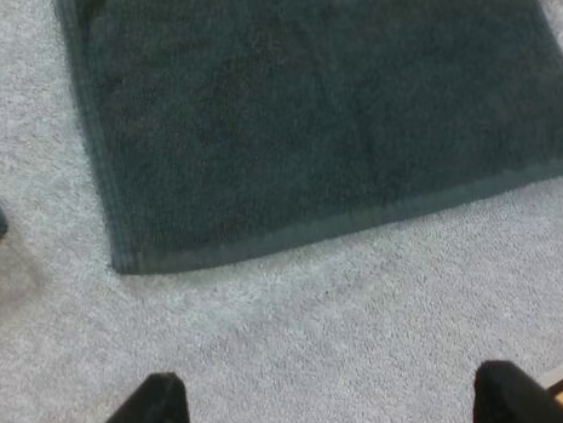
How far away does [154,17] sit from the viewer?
42.7 centimetres

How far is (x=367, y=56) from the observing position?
43.9 centimetres

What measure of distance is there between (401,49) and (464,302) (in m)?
0.156

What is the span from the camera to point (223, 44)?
42.7cm

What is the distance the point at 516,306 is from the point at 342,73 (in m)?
0.165

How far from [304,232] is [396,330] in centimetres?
7.1

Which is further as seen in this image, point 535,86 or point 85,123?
point 535,86

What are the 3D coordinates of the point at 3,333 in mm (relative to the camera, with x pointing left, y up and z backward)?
(132, -58, -357)

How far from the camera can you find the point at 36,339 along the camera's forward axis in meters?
0.358

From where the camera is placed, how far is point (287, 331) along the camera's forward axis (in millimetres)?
378

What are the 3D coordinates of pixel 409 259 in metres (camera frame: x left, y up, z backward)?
(-0.070, -0.027, -0.401)

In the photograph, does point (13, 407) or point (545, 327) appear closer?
point (13, 407)

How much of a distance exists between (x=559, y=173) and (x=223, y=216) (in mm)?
202

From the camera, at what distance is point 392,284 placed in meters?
0.395

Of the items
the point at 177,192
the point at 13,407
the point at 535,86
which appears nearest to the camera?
the point at 13,407

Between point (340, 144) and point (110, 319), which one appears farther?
point (340, 144)

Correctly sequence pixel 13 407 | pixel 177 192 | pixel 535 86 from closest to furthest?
pixel 13 407 → pixel 177 192 → pixel 535 86

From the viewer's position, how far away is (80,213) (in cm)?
38.3

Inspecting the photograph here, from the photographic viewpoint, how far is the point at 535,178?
1.413 feet

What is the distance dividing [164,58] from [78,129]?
0.062 metres

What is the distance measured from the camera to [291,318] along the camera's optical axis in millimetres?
380

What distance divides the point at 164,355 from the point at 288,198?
0.349ft

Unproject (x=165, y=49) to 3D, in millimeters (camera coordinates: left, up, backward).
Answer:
(65, 91, -420)
